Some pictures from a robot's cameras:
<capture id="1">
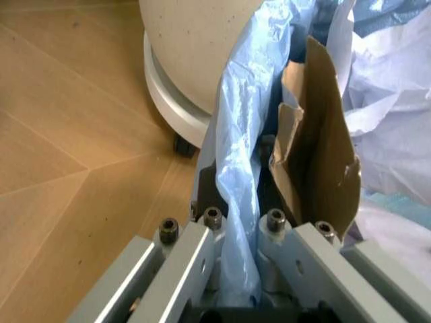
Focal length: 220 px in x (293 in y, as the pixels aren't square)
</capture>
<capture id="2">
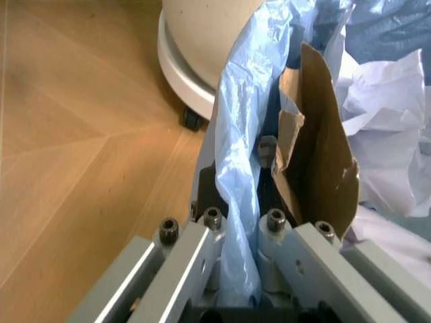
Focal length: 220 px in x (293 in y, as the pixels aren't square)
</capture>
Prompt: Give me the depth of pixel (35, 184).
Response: 41.6 centimeters

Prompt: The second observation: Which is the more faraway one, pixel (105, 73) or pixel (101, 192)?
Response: pixel (105, 73)

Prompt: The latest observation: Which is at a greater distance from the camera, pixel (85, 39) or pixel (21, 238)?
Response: pixel (85, 39)

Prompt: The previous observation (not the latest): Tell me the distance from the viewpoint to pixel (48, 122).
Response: 46.6 centimeters

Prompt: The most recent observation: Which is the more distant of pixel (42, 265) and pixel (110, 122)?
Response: pixel (110, 122)

